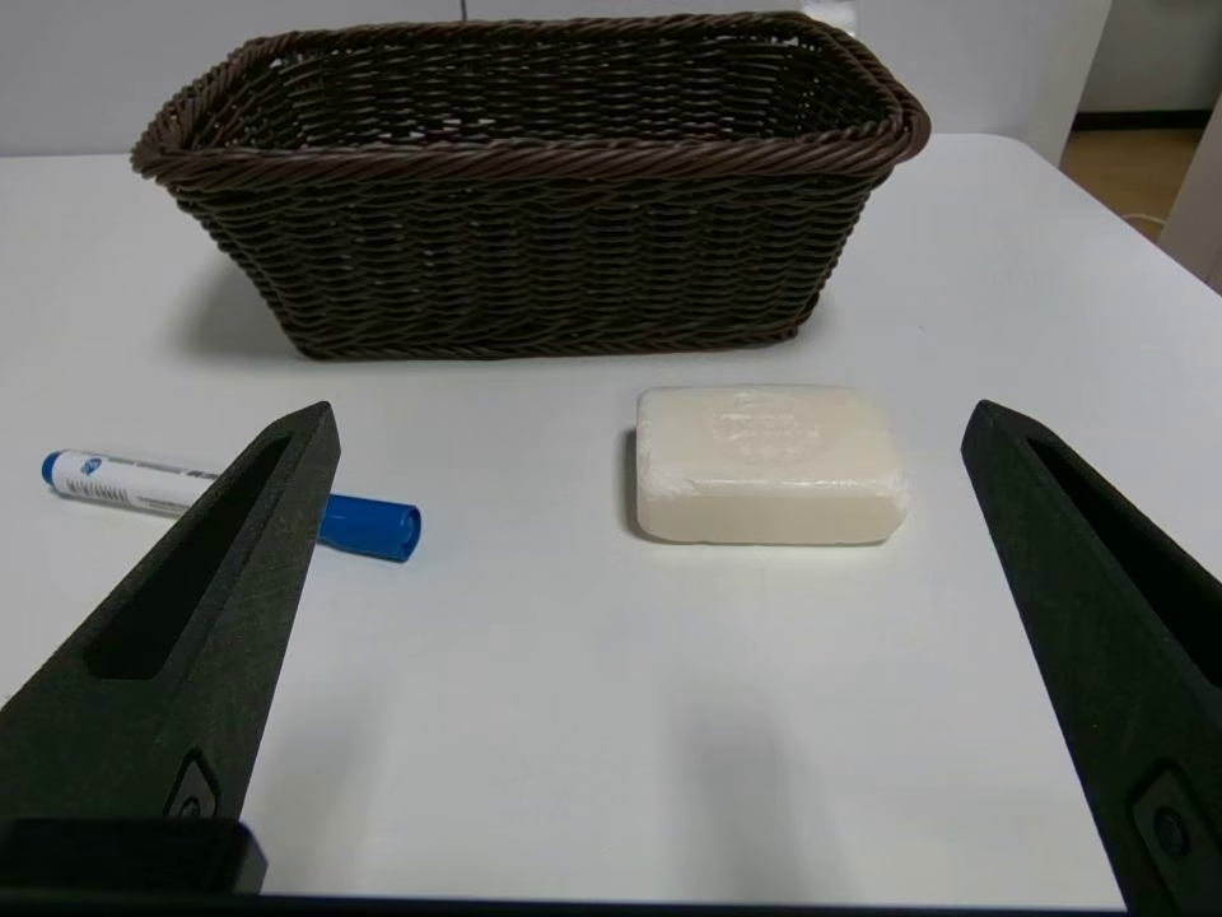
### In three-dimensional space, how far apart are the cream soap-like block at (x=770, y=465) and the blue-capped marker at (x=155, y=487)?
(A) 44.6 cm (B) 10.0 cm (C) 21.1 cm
C

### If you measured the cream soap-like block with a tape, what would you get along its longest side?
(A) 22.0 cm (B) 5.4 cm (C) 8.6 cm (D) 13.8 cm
C

